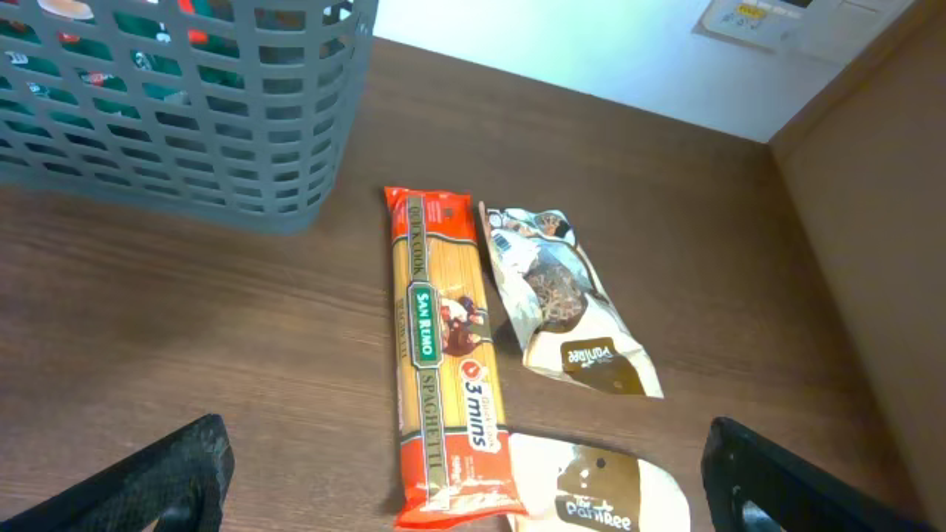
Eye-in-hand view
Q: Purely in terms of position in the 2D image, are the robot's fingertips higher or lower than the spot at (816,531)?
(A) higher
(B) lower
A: A
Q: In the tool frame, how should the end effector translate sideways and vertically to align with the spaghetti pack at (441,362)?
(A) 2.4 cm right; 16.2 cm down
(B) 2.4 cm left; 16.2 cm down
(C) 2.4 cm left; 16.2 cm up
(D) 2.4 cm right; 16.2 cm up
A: B
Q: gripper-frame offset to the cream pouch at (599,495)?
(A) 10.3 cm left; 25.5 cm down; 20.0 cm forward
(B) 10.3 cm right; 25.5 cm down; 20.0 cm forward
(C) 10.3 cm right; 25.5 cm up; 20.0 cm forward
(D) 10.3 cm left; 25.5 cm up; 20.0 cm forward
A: B
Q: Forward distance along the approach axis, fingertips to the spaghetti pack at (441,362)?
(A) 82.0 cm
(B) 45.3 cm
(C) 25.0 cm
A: C
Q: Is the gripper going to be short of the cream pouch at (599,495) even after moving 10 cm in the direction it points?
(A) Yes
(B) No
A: A
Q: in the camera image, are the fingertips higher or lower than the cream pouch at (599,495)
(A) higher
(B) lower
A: A
